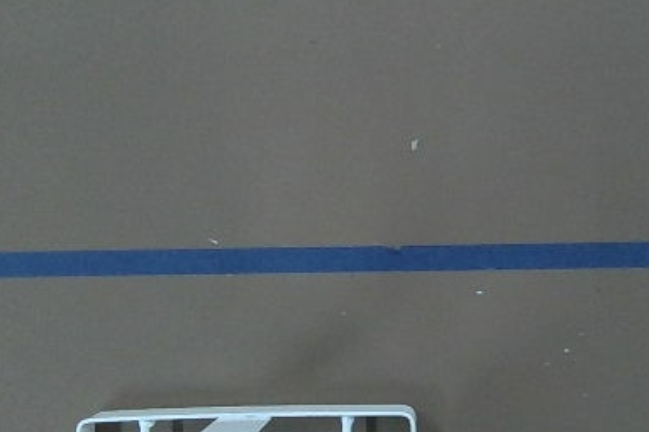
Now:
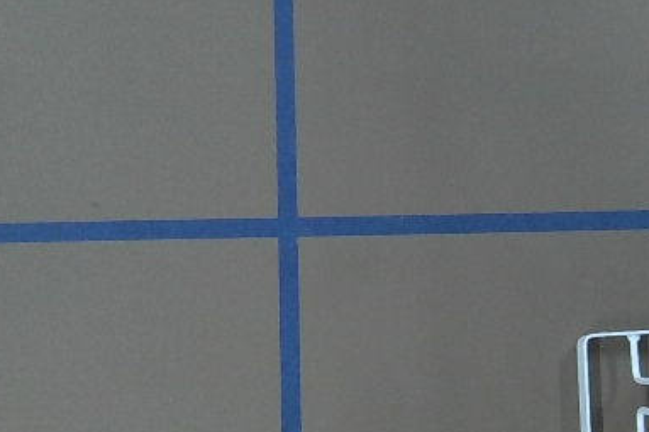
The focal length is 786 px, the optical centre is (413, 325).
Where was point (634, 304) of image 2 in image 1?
[165, 372]
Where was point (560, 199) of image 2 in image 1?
[68, 233]
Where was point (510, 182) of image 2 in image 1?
[3, 210]
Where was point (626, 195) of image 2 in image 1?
[155, 229]
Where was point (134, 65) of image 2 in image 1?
out of view
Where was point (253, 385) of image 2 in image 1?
out of view
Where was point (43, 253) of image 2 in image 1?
out of view
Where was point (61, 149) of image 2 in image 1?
out of view
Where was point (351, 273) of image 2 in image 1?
out of view
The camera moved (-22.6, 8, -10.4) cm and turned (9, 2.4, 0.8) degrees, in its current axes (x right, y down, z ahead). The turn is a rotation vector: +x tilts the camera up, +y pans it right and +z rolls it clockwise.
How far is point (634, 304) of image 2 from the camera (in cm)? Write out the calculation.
In image 1: (165, 372)
Lens distortion: small
With the camera's turn undone = (165, 372) rotated by (-9, -2.4, -0.8) degrees = (124, 504)
Disparity in x = 124 − 634 = -510 px
Pixels from centre = 124 − 413 = -289 px
Depth = (focal length × move right − pixels from centre × move ahead) / disparity = (786 × (-22.6) − (-289) × (-10.4)) / (-510) = (-17763.6 − 3005.6) / (-510) = -20769.2 / (-510) = 40.7 cm
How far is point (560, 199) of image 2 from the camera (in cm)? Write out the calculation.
In image 1: (68, 233)
Lens distortion: small
With the camera's turn undone = (68, 233) rotated by (-9, -2.4, -0.8) degrees = (30, 361)
Disparity in x = 30 − 560 = -530 px
Pixels from centre = 30 − 413 = -383 px
Depth = (focal length × move right − pixels from centre × move ahead) / disparity = (786 × (-22.6) − (-383) × (-10.4)) / (-530) = (-17763.6 − 3983.2) / (-530) = -21746.8 / (-530) = 41.0 cm
